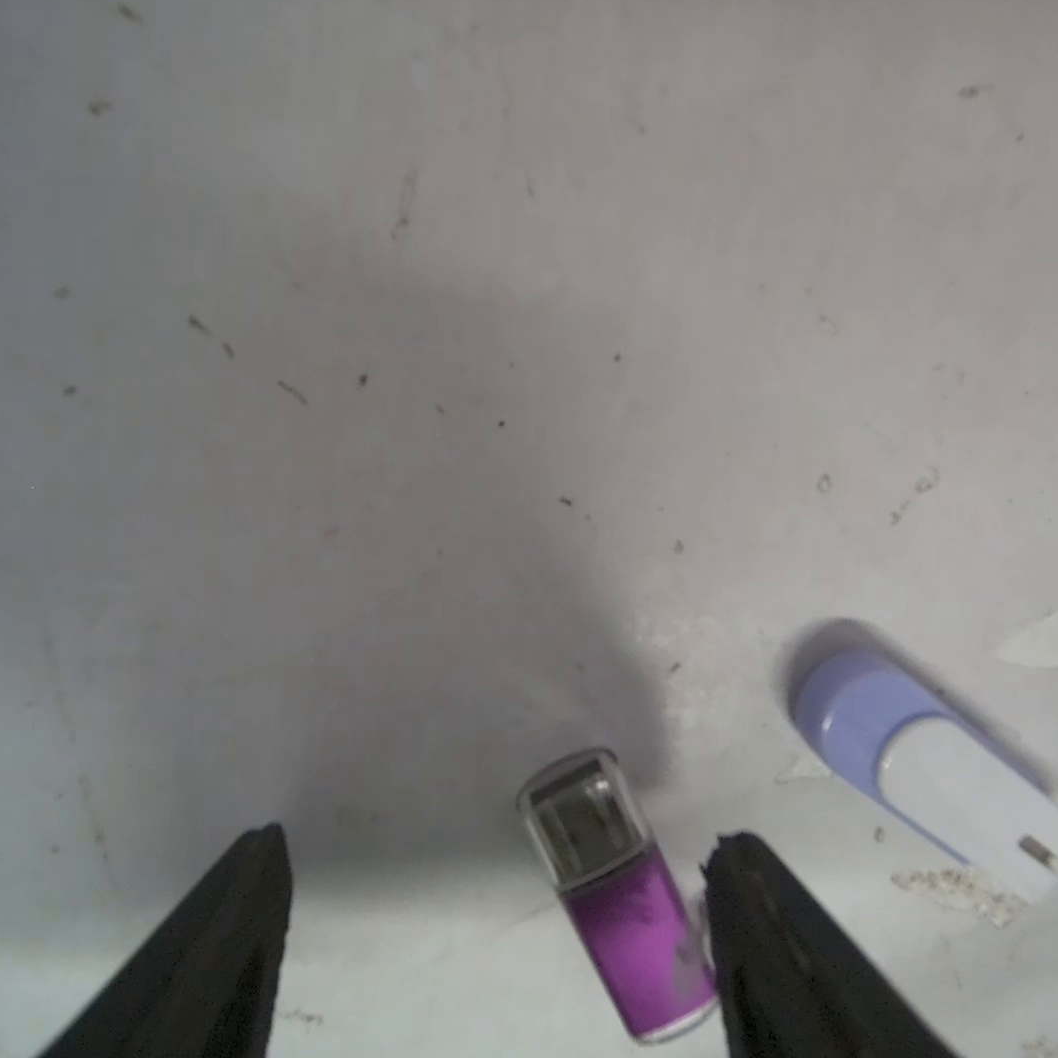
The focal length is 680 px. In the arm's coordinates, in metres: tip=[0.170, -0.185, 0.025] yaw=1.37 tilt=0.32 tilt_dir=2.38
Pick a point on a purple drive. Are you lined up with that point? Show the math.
Purple drive: at (580, 812)
Going straight down, the gripper lands at: (498, 818)
Gap right in the image: about 0.013 m
Gap up in the image: about 0.004 m
Image right, in the arm's axes = (cos(yaw), sin(yaw)) = (cos(1.37), sin(1.37)) = (0.199, 0.980)
Image up, in the arm's axes = (-sin(yaw), cos(yaw)) = (-0.980, 0.199)
Move = gap right * image right + gap up * image up = 0.013 * (0.199, 0.980) + 0.004 * (-0.980, 0.199) = (-0.001, 0.014) m
New position = tip + move = (0.170, -0.185) + (-0.001, 0.014) = (0.169, -0.171) m
Distance to move = sqrt((-0.001)^2 + 0.014^2) = 0.014 m
Lined up (within 0.02 m)? 0.014 < 0.02, so yes
